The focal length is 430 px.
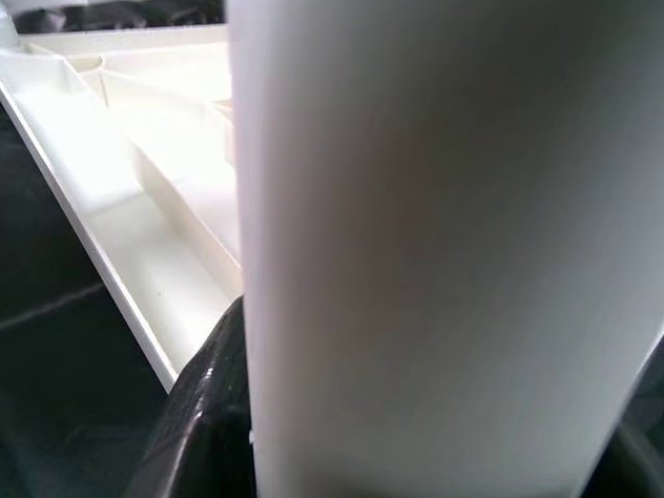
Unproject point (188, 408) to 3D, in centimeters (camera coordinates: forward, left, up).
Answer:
(6.1, 2.0, -2.3)

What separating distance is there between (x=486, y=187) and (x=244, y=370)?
1.72 inches

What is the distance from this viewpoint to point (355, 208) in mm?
53

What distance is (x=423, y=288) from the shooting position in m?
0.06

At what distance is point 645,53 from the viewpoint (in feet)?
0.14

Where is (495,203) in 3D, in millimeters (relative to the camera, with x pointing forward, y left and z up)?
(49, -19, 5)

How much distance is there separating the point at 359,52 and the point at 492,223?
0.081 ft

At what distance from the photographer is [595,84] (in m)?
0.04

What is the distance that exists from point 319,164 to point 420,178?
1.2 cm

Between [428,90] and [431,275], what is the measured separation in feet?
0.07

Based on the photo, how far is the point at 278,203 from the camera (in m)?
0.06

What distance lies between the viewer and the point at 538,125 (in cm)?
4.6

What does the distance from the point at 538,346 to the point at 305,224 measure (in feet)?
0.12

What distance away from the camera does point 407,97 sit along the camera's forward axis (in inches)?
1.84

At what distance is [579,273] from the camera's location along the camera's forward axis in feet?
0.17

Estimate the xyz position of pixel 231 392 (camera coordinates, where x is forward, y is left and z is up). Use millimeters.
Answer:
(62, 15, -21)

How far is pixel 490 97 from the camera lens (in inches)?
1.78

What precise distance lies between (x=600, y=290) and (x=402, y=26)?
40 mm
